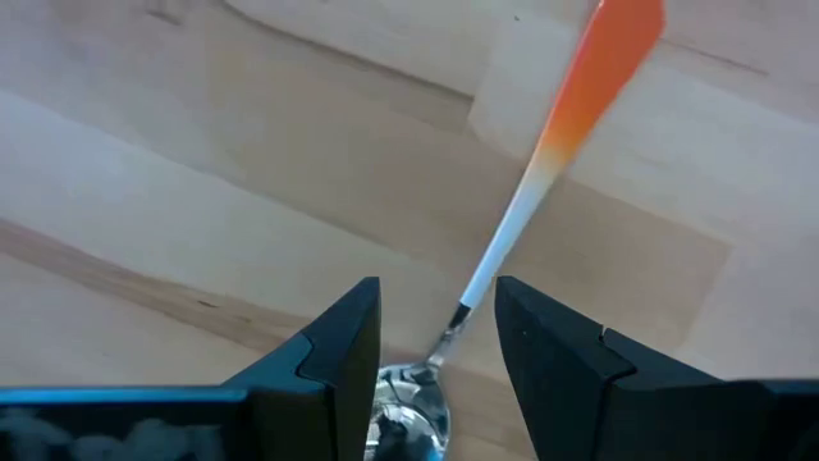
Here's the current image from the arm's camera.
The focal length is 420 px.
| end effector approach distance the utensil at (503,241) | 3 centimeters |
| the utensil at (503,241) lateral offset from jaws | right 2 centimeters |
